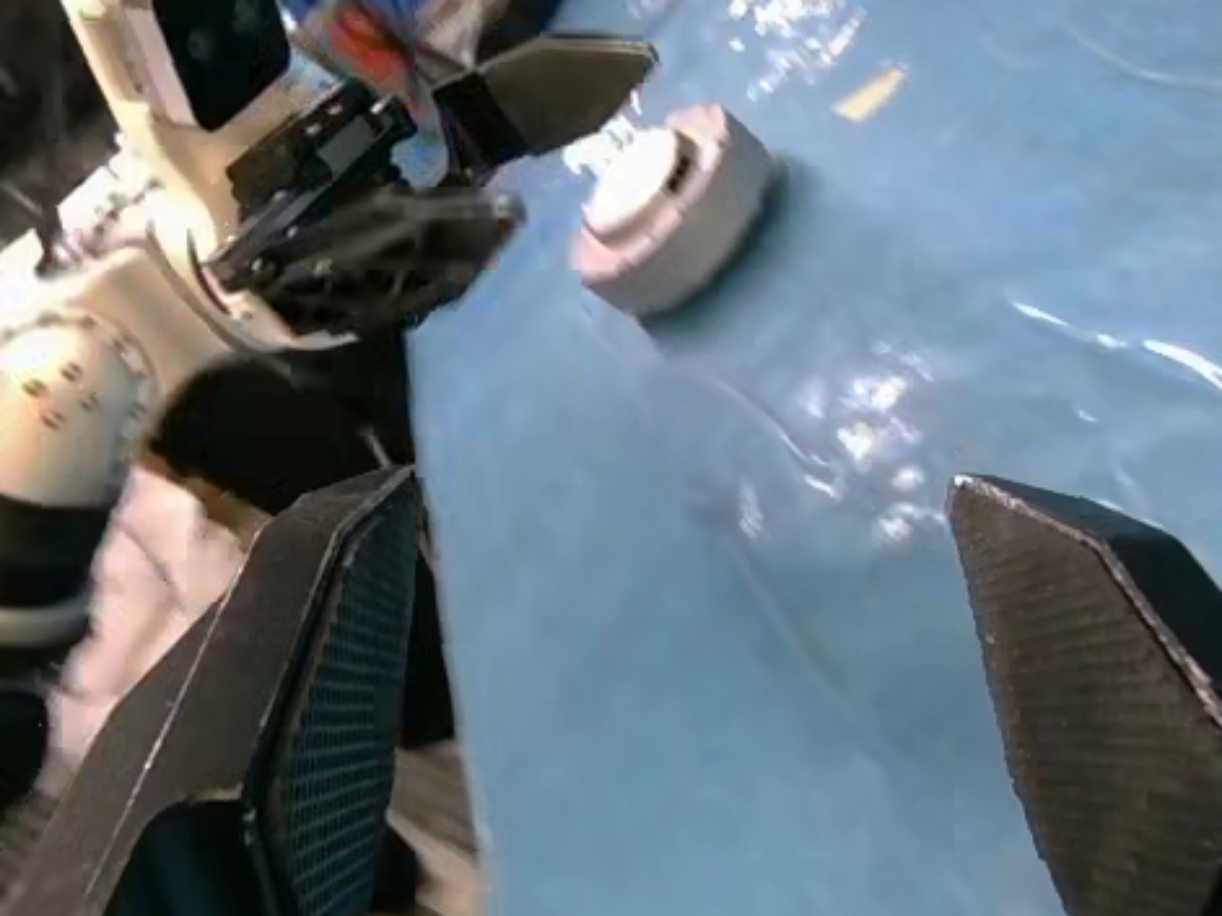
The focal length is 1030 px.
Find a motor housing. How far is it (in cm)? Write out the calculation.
Position in the image: (668, 208)
Edges: (602, 297), (740, 125)
Size in pixels = √((740 − 602)² + (297 − 125)²) = 221 px
Actual size ≈ 8.6 cm
Distance = focal length × actual size ÷ size in pixels = 1030 × 8.6 ÷ 221 = 40.1 cm
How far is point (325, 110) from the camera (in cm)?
27.4
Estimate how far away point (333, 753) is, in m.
0.072
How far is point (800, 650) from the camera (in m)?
0.265
